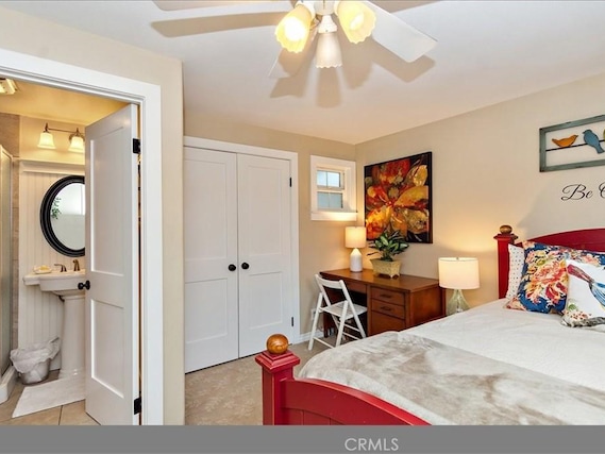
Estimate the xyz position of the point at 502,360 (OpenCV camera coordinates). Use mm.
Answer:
(719, 481, 1121)

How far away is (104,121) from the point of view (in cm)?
201

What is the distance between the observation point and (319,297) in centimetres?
323

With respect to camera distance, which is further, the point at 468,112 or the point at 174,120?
the point at 468,112

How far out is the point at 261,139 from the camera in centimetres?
314

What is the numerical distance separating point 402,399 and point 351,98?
2.13 meters

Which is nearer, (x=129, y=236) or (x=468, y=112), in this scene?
(x=129, y=236)

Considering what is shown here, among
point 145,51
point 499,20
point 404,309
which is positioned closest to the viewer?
point 499,20

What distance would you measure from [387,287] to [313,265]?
101 cm

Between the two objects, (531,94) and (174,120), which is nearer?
(174,120)

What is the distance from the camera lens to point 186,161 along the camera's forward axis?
9.00 ft

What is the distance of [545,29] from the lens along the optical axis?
156cm

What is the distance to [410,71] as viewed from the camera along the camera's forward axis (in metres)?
2.00

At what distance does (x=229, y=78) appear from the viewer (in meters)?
2.14

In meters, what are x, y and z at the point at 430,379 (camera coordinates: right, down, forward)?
(0.40, 0.48, 0.98)

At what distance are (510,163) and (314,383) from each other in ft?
7.62

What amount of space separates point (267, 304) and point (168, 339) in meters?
1.43

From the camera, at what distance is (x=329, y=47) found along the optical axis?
1266 millimetres

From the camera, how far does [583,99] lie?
208cm

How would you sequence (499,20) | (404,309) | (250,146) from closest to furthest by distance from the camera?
1. (499,20)
2. (404,309)
3. (250,146)

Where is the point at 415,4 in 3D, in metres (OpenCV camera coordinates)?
(0.49, -0.97, 1.38)

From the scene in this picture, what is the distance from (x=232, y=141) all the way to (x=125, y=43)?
130cm

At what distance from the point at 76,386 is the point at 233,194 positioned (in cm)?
195
